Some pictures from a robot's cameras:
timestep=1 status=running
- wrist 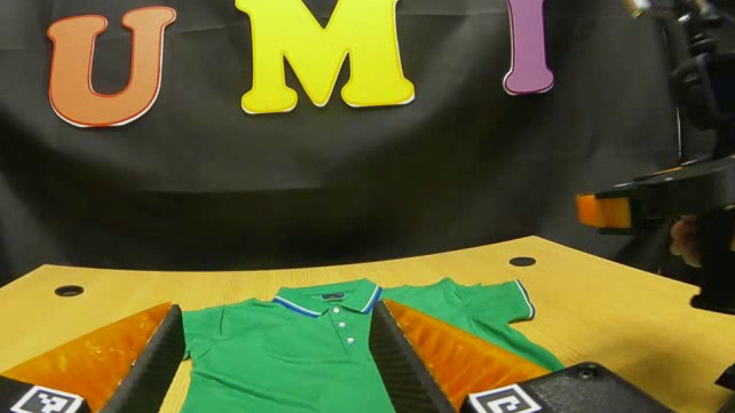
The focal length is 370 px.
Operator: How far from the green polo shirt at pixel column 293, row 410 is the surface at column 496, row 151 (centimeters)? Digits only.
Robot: 67.9
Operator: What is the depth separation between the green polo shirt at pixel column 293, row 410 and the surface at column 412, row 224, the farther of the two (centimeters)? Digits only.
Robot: 48.7
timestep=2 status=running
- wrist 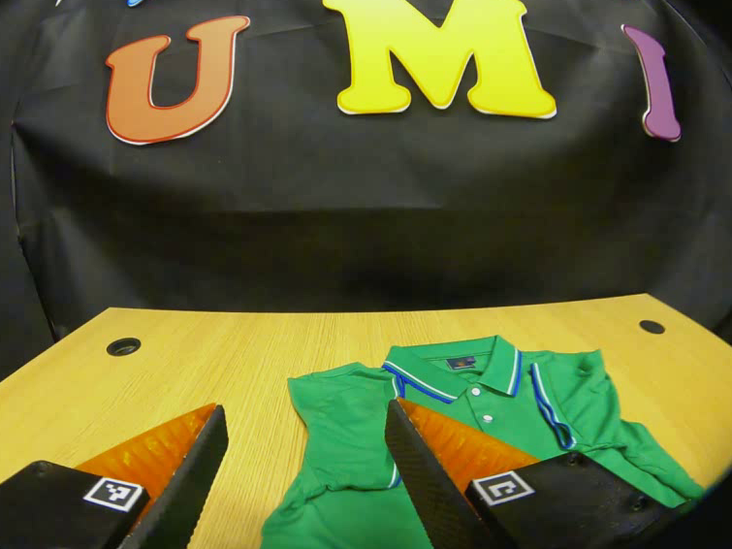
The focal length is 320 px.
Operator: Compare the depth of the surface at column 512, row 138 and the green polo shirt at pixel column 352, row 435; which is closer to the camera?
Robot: green polo shirt at pixel column 352, row 435
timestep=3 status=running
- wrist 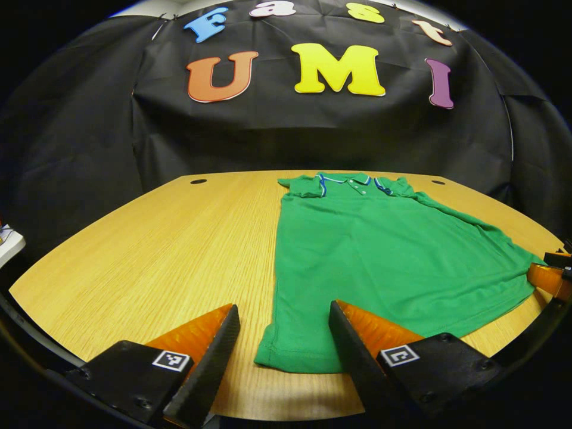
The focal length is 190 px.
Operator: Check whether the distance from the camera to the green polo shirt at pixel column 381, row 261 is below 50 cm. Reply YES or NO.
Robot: YES.
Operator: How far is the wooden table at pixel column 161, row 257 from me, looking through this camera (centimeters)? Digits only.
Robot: 21.6
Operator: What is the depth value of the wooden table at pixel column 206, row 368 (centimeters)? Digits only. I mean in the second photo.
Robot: 33.4
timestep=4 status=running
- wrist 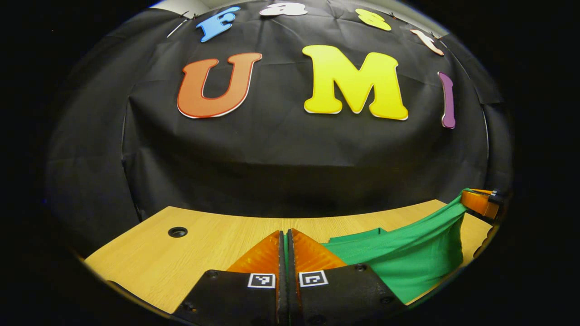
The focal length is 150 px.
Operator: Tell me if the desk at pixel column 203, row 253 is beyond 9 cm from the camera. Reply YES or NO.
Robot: YES.
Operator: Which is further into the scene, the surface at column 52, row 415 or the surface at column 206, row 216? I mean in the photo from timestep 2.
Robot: surface at column 206, row 216
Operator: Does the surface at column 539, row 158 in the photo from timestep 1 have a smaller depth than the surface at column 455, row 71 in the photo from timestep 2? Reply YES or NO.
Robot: NO.
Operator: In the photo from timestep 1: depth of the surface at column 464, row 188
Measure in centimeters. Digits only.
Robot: 78.7
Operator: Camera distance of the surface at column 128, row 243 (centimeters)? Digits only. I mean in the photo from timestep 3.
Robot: 24.4
